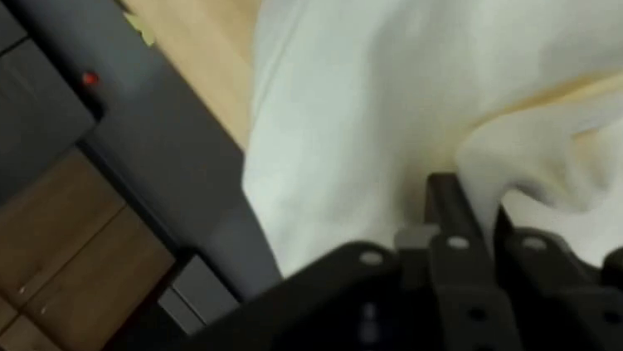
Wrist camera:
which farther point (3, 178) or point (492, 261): point (3, 178)
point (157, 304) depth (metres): 2.76
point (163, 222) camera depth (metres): 2.94
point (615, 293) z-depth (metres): 0.10
